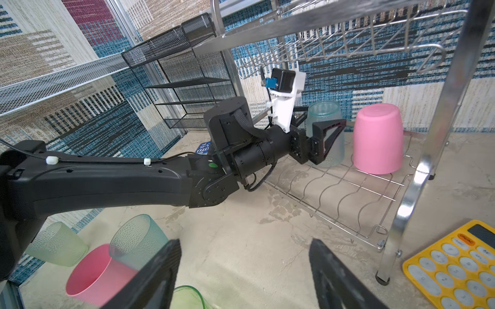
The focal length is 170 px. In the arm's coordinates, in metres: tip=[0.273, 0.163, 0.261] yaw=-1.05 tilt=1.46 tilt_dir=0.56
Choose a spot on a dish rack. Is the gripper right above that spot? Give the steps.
Dish rack: pixel (418, 175)
Going straight down, the gripper lands: below the image
Error right in the image ≈ 0.177 m
Error up in the image ≈ 0.096 m
Image right, in the arm's axes = (cos(yaw), sin(yaw)) = (cos(-1.05), sin(-1.05)) = (0.498, -0.867)
Image up, in the arm's axes = (-sin(yaw), cos(yaw)) = (0.867, 0.498)
Move = error right × image right + error up × image up = 0.177 × (0.498, -0.867) + 0.096 × (0.867, 0.498) = (0.171, -0.106) m
Target = tip + move = (0.273, 0.163) + (0.171, -0.106) = (0.444, 0.057) m
Length of the move = √(0.171² + (-0.106)²) = 0.201 m
Lined up (within 0.02 m)? 0.201 ≥ 0.02, so no
